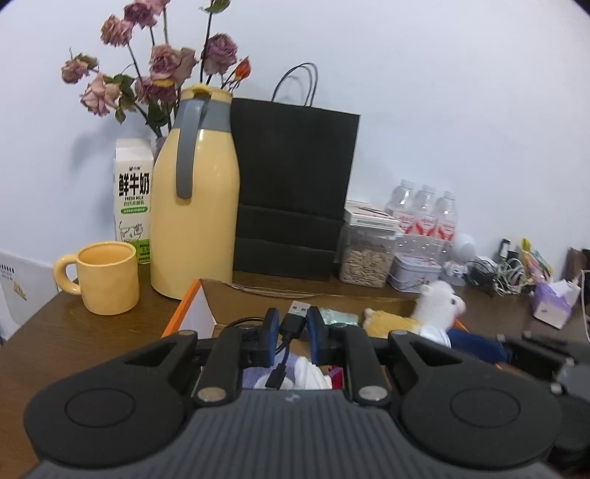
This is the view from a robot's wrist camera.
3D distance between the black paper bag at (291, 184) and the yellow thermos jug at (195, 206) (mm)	202
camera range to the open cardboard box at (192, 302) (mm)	280
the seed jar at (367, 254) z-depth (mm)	523
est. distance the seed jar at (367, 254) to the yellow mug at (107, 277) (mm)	447
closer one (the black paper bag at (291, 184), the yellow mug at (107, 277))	yellow mug
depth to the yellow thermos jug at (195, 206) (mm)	350
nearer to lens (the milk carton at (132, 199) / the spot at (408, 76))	milk carton at (132, 199)
